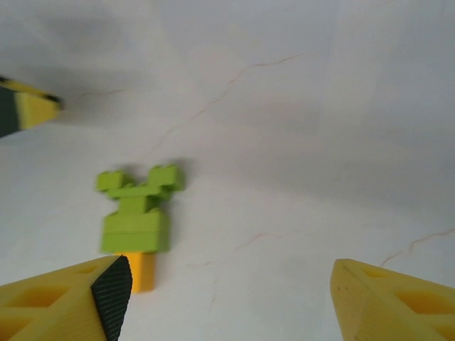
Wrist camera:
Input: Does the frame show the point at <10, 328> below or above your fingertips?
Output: below
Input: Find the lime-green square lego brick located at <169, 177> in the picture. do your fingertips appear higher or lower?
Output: lower
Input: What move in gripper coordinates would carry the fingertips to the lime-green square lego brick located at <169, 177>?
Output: left 6.2 cm, then down 6.5 cm, then forward 18.8 cm
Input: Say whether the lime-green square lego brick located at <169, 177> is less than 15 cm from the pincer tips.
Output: no
